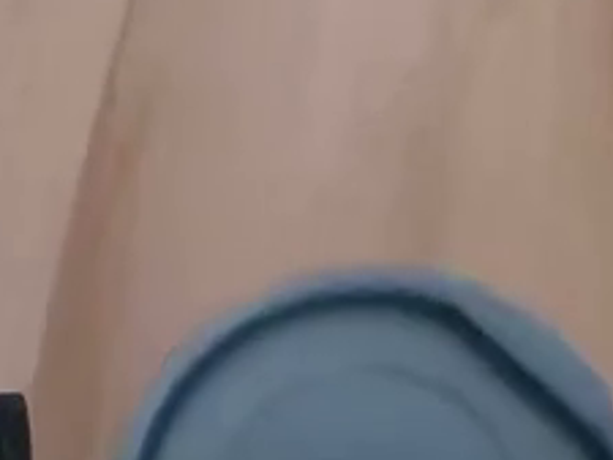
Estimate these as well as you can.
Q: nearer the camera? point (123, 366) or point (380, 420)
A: Point (380, 420).
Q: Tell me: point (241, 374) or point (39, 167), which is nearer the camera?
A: Point (241, 374).
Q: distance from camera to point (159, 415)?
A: 10.0 cm.
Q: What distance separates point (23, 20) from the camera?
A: 18.8 cm.
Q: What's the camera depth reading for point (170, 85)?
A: 18.3 cm.
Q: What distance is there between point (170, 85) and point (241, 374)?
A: 9.5 cm.
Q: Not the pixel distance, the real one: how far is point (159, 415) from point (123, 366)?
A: 6.3 cm.
